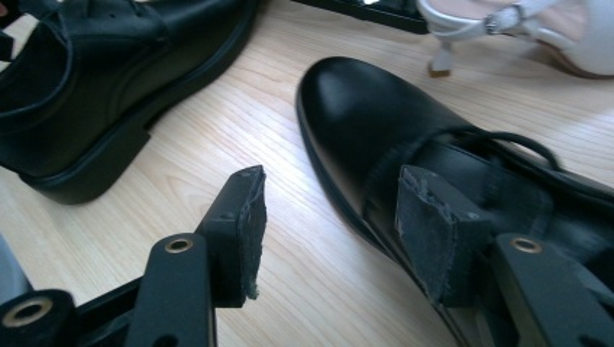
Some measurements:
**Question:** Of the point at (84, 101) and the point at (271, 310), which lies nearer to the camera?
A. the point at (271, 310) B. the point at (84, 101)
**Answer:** A

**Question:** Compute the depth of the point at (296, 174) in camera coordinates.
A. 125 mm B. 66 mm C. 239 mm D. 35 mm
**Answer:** C

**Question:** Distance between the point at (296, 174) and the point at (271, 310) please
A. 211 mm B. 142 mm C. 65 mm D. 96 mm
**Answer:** D

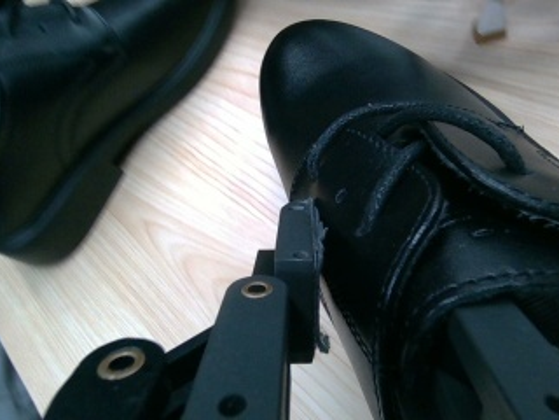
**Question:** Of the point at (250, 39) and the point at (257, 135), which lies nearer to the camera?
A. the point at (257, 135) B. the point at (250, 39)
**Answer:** A

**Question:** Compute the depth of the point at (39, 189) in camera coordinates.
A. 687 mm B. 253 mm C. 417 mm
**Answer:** B

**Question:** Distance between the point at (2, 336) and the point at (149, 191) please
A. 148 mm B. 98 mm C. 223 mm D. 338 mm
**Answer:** A

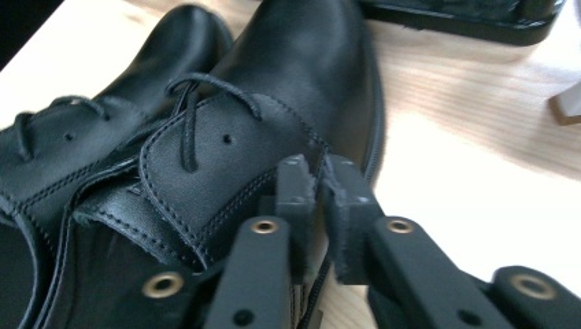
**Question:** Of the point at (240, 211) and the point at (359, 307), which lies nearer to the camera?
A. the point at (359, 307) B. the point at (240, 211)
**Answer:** B

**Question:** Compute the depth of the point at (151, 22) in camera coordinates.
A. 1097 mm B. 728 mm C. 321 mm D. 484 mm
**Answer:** C

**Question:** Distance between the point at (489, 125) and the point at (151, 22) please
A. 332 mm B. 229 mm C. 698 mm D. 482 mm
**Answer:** A

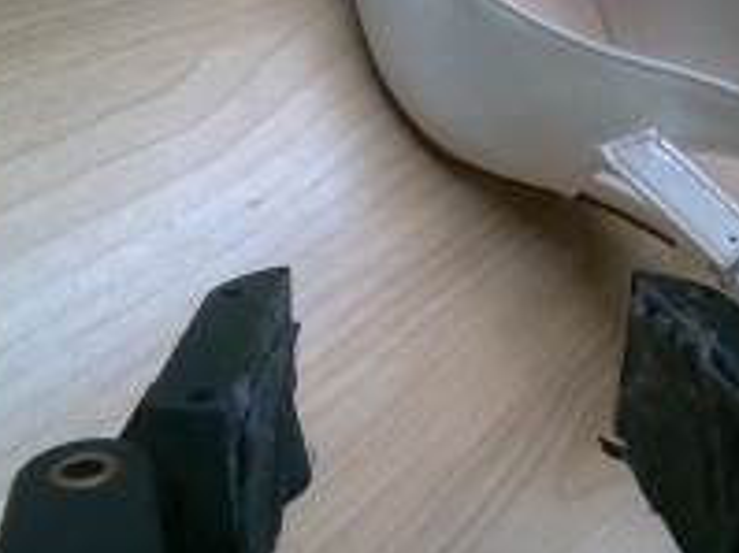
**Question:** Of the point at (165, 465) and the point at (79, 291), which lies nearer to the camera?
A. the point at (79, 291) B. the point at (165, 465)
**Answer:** B

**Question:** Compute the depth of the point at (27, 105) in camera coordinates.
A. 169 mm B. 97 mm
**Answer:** A

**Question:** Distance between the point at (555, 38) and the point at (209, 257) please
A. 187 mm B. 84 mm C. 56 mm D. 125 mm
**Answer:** B

